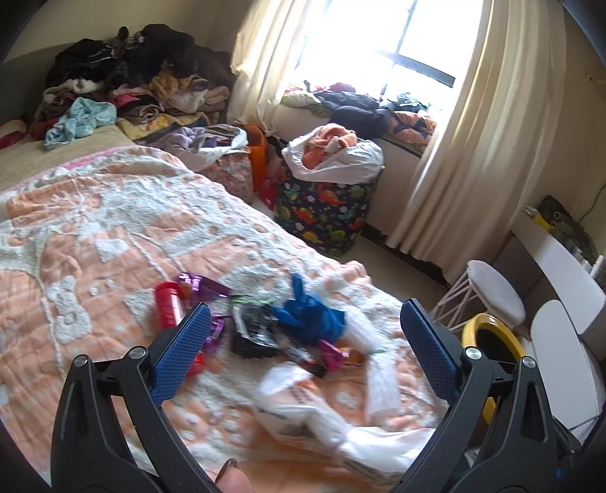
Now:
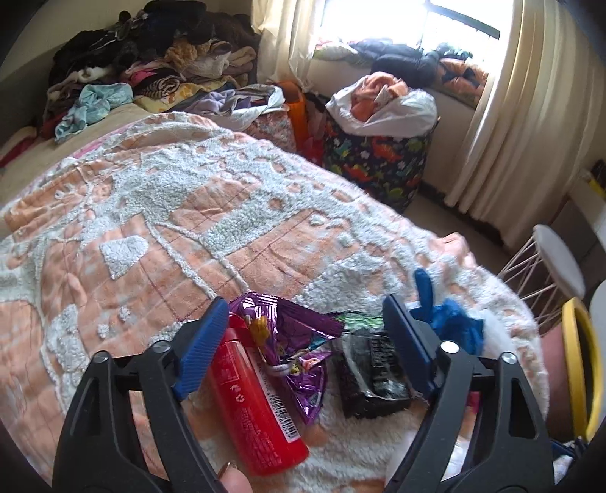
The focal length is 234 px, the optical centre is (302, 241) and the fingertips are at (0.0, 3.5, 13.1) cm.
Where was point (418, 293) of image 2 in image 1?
[294, 291]
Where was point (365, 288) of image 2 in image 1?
[260, 285]
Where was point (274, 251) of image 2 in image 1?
[205, 257]
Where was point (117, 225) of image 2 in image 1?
[105, 230]
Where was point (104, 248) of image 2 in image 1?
[96, 243]
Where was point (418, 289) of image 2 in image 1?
[292, 286]
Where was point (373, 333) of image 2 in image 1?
[256, 305]
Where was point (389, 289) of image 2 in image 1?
[278, 288]
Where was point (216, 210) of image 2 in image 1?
[174, 230]
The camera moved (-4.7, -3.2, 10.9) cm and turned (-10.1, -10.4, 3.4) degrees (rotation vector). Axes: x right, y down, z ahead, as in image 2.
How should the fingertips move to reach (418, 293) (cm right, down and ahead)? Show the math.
Match in image 1: (294, 291)
Lens distortion: too large to triangulate
Depth ~ 15.5 cm
Right of the camera ~ 8.6 cm
Down from the camera ~ 3.9 cm
Offset = (right, down, depth) - fingertips = (8.6, 3.9, 15.5) - (0.0, 3.5, 13.1) = (8.6, 0.4, 2.4) cm
Between the fingers? no
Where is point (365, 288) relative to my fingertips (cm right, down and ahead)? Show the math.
Match in image 1: (260, 285)
Lens distortion: small
Without the rotation = (260, 285) rotated by (10.1, 10.4, -3.4) degrees = (305, 244)
Parallax in x = 305 - 365 = -60 px
Pixels from centre = 305 - 302 = 3 px
Depth = (focal length * move right - pixels from centre * move ahead) / parallax = (234 * (-4.7) - 3 * 10.9) / (-60) = (-1099.8 - 32.7) / (-60) = -1132.5 / (-60) = 18.9 cm
Right of the camera ~ 5.2 cm
Down from the camera ~ 3.9 cm
Offset = (right, down, depth) - fingertips = (5.2, 3.9, 18.9) - (0.0, 3.5, 13.1) = (5.2, 0.4, 5.8) cm
Between the fingers? no
